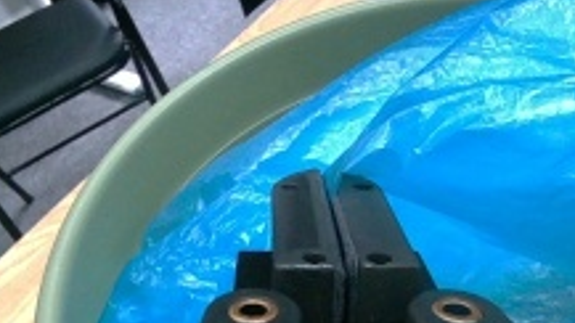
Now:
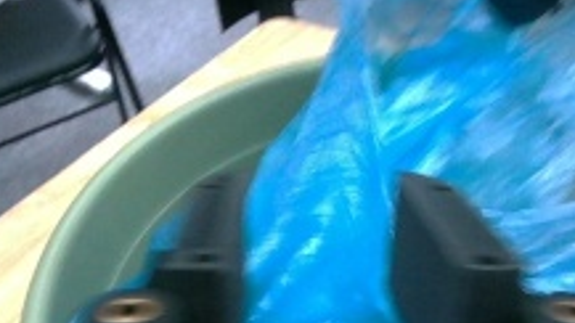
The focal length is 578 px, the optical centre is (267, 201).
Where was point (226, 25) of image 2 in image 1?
[248, 9]
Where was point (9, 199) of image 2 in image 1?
[50, 206]
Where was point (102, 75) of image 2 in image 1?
[131, 75]
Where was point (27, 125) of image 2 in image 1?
[66, 134]
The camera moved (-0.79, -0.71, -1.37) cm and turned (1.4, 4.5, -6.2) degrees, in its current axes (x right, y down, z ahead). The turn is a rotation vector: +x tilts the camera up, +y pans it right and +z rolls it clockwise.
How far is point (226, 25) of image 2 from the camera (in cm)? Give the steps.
Same point in image 1: (248, 9)
Lens distortion: small
Corrected for the turn = (248, 9) rotated by (-1.4, -4.5, 6.2) degrees = (223, 20)
Disparity in y = 20 − 25 = -5 px, too small to triangulate
Depth by eye ≈ 164.2 cm
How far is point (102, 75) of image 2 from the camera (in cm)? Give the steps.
Same point in image 1: (131, 75)
Lens distortion: small
Corrected for the turn = (131, 75) rotated by (-1.4, -4.5, 6.2) degrees = (97, 71)
Disparity in x = 97 − 102 = -5 px, too small to triangulate
Depth by eye ≈ 173.2 cm
